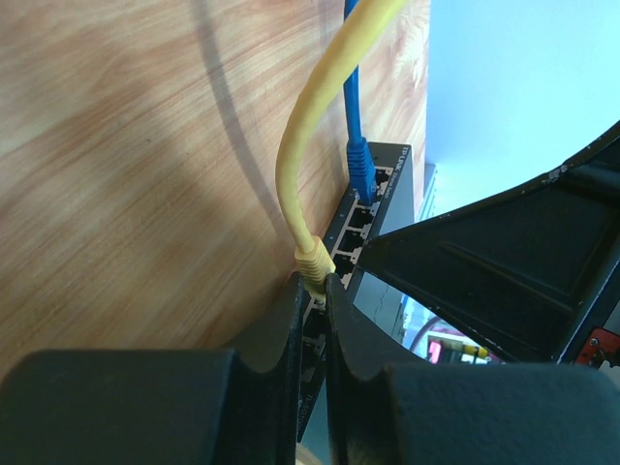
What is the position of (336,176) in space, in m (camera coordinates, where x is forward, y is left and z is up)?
(0.184, -0.010, 0.028)

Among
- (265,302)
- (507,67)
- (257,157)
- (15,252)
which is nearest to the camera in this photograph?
(15,252)

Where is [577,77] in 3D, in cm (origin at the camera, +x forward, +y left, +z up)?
(36.7, -25.7, 15.5)

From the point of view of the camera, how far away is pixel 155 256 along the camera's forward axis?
3.48 inches

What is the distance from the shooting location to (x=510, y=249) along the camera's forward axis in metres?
0.13

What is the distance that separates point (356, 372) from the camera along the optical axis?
60mm

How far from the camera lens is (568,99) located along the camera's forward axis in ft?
1.26

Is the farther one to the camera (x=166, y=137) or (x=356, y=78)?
(x=356, y=78)

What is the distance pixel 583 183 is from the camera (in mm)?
112

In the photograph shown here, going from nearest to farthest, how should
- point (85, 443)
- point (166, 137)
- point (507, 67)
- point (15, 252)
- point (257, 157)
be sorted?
point (85, 443)
point (15, 252)
point (166, 137)
point (257, 157)
point (507, 67)

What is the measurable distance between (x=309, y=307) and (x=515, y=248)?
8.1cm

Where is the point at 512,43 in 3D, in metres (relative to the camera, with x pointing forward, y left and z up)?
(0.365, -0.192, 0.188)

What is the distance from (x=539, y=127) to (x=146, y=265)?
1.480ft

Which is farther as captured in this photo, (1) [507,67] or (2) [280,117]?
(1) [507,67]

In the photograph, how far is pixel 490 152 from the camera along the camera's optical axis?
453mm

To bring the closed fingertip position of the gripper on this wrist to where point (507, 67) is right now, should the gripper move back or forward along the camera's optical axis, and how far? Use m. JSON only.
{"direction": "forward", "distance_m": 0.233}

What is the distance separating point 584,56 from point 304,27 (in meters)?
0.35

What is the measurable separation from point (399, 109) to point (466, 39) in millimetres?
173

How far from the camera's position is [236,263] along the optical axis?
0.12 m

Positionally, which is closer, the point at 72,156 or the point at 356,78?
the point at 72,156

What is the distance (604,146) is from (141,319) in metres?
0.13

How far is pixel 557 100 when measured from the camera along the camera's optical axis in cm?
38.7

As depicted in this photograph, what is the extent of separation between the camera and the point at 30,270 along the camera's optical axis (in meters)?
0.06

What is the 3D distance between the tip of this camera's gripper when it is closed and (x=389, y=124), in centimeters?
15.3

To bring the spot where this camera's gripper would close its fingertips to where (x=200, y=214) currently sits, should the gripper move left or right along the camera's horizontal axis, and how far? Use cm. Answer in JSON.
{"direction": "left", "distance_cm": 3.0}

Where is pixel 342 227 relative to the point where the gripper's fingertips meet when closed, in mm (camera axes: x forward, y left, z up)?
(33, -14, 24)

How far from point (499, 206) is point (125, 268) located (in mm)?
117
